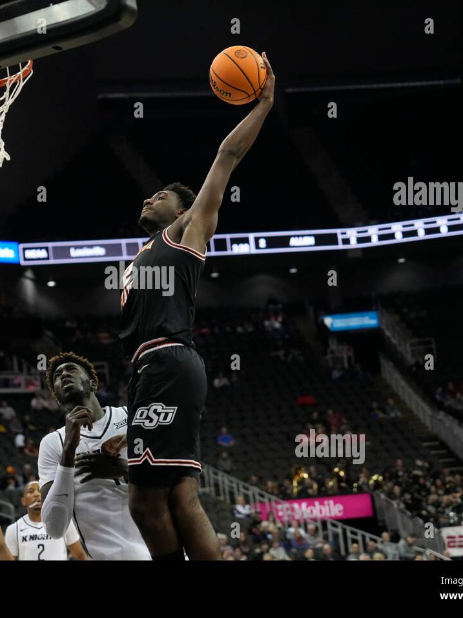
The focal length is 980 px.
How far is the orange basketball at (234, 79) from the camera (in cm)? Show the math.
Edge pixels: (237, 45), (237, 105)
Physical size ~ 28.0 cm
Apparent size = 105 - 45 = 60 px
Depth = focal length * physical size / apparent size = 980 * 28.0 / 60 = 457.3 cm
